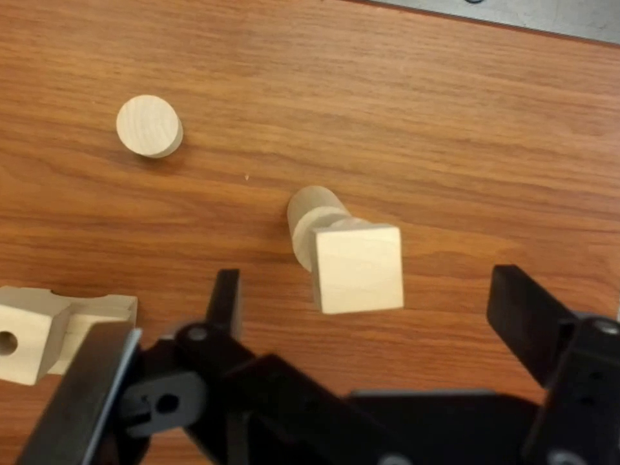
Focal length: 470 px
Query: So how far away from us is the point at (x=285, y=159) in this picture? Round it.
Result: Close to 27 centimeters.
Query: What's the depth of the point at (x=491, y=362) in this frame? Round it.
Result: 30 centimeters from the camera.
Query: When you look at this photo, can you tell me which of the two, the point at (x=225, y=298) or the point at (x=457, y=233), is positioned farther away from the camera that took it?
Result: The more distant is the point at (x=457, y=233).
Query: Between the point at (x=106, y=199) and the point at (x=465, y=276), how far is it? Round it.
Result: Best guess: 21 centimeters.
